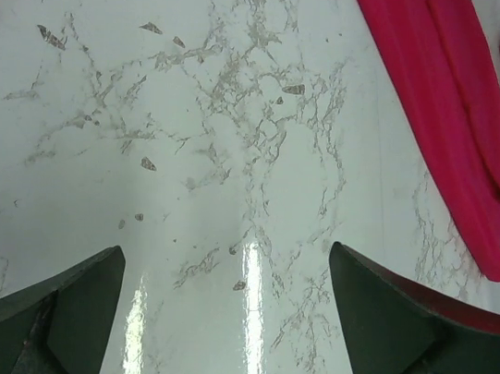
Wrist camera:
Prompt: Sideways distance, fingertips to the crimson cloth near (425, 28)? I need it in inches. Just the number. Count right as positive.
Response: 8.8

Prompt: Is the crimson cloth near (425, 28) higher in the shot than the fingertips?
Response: yes

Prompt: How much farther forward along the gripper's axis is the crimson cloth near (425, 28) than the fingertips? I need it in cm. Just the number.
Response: 33.1

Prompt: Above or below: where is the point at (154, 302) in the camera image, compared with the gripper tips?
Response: below

